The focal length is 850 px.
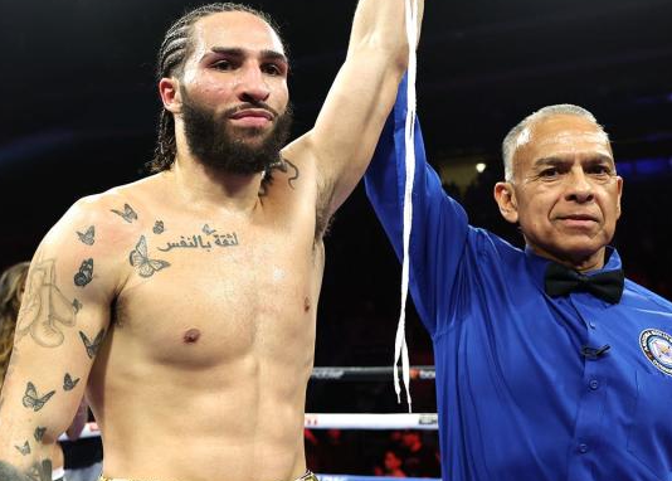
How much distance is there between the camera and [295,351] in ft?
4.58

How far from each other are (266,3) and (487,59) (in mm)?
2785

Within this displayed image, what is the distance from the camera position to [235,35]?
4.65ft

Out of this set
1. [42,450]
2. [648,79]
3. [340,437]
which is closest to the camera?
[42,450]

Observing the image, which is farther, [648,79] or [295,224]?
[648,79]

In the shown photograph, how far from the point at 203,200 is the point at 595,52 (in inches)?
374

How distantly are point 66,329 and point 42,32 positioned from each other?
430 inches

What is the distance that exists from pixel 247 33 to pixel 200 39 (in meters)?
0.08

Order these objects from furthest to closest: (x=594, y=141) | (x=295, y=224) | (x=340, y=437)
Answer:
(x=340, y=437) > (x=594, y=141) > (x=295, y=224)

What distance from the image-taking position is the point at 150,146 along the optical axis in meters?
11.6

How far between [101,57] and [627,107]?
6.92m

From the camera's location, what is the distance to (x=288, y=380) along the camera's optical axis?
4.53 feet

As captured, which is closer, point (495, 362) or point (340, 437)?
point (495, 362)

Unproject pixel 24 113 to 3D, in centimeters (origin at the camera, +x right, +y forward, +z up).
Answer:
(-461, 1215, 187)

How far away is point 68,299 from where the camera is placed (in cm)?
125

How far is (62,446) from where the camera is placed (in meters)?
3.13

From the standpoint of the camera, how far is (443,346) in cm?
183

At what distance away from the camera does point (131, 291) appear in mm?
1275

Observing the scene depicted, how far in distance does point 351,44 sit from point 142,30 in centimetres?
998

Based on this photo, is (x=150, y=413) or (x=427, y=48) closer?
(x=150, y=413)

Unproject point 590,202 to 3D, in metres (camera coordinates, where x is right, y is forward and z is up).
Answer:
(0.50, 1.77, 0.08)

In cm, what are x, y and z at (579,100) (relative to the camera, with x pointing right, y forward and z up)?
(276, 1009, 162)

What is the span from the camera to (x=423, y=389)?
25.7 ft
